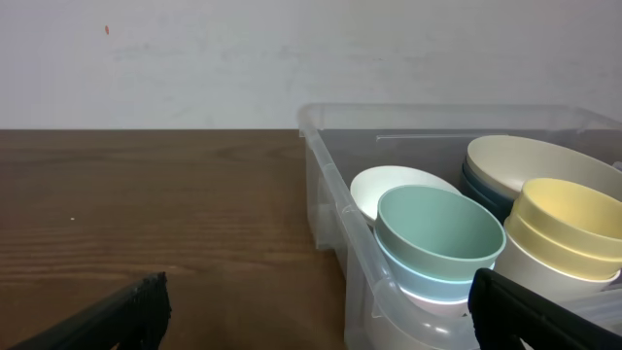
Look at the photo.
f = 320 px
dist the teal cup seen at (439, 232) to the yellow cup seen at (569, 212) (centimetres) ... 11.8
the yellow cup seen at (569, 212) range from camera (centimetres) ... 25.3
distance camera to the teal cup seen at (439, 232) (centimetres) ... 22.9
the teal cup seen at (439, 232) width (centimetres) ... 7.1
